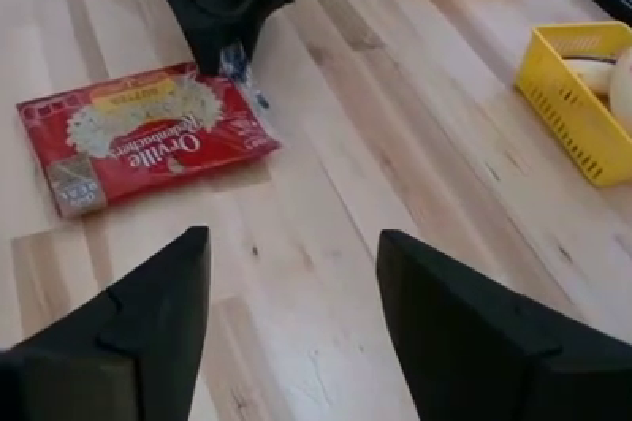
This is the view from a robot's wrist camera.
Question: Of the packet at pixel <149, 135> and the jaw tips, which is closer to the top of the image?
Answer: The packet at pixel <149, 135> is closer to the top edge than the jaw tips.

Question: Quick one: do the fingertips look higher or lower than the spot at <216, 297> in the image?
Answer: The fingertips are higher in the image.

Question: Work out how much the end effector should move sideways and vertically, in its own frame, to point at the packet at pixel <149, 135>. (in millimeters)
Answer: Move the gripper 80mm to the left and 53mm down.

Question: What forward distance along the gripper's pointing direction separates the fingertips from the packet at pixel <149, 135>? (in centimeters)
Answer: 24.9cm forward.

